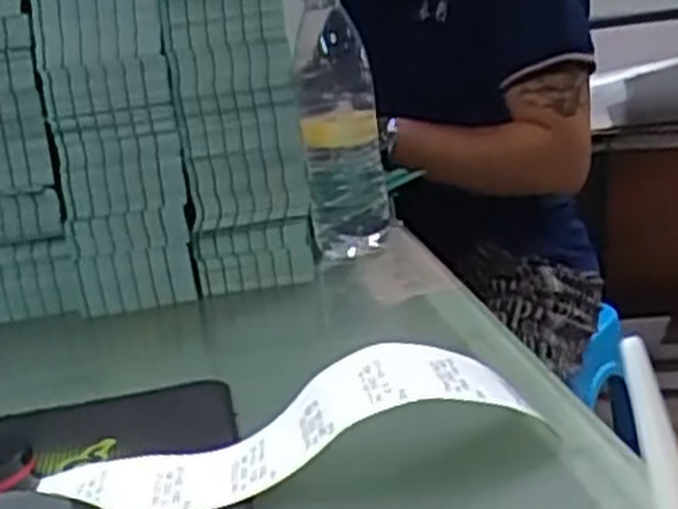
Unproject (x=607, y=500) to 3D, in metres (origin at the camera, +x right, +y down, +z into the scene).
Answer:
(0.115, 0.105, 0.399)

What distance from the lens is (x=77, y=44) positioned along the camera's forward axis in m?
0.68

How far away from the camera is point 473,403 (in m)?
0.42

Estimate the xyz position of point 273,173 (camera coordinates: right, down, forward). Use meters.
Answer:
(-0.049, -0.060, 0.708)

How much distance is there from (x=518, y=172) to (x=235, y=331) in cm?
51.5

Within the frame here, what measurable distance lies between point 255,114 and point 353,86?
10.7 cm

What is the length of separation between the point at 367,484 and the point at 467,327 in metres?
0.20

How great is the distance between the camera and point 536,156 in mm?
1117

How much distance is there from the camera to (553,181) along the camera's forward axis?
1.16 metres

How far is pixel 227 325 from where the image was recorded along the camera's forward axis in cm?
72.2

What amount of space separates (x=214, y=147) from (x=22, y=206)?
6.16 inches

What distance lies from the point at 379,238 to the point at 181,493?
0.38 meters

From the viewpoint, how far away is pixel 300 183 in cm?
71.5

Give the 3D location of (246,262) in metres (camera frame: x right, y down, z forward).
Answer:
(-0.071, 0.006, 0.722)

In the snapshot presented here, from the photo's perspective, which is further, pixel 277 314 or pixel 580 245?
pixel 580 245

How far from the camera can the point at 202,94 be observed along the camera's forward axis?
69.6 centimetres

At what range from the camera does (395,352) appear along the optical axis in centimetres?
44.7

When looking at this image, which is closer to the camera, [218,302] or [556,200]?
[218,302]

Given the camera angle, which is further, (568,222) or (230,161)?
(568,222)

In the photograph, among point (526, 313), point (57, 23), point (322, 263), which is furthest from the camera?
point (526, 313)

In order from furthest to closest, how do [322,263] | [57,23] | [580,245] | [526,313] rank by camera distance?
1. [580,245]
2. [526,313]
3. [322,263]
4. [57,23]

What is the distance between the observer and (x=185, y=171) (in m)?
0.71

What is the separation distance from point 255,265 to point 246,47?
0.533 feet
